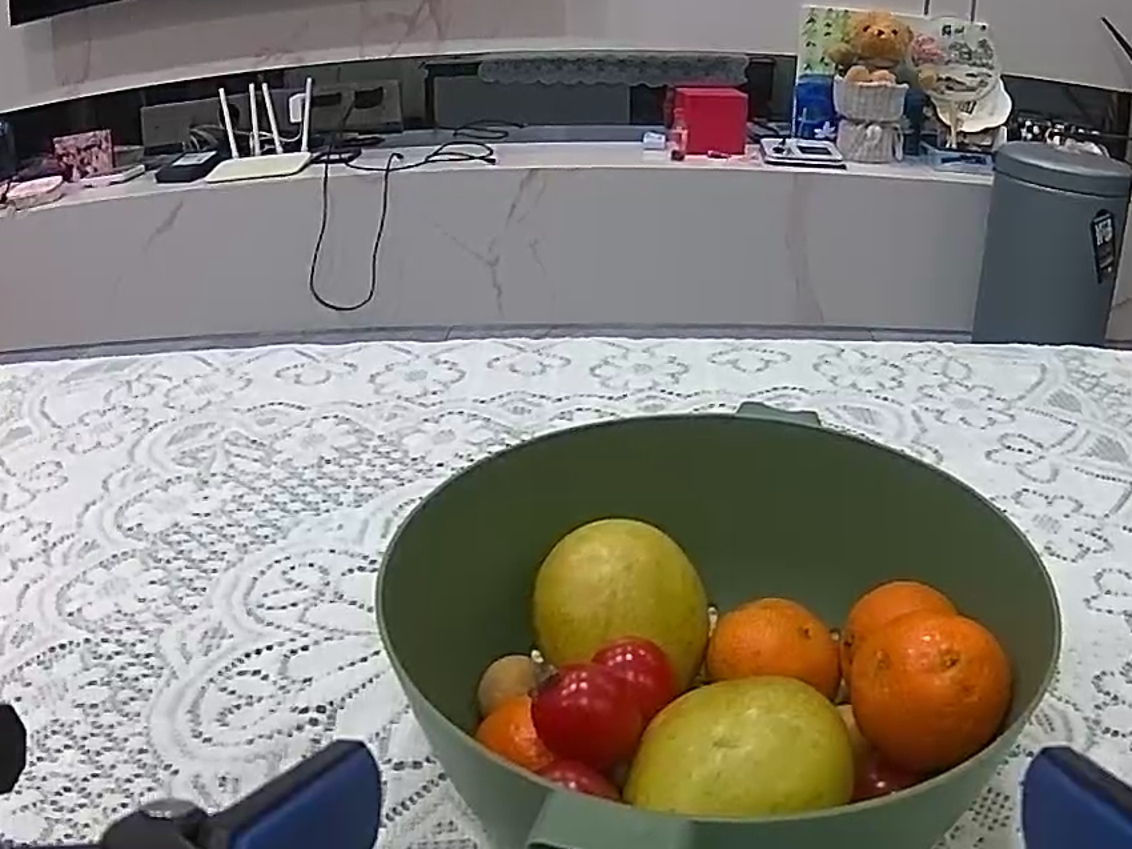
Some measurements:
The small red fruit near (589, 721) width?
The width across the small red fruit near (589, 721) works out to 2.9cm.
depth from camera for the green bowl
Measured from the camera, the green bowl is 36.4cm away.
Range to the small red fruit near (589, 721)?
The small red fruit near (589, 721) lies at roughly 25.6cm from the camera.
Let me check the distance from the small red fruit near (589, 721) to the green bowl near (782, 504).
In the real scene, the small red fruit near (589, 721) and the green bowl near (782, 504) are separated by 13.6cm, point to point.
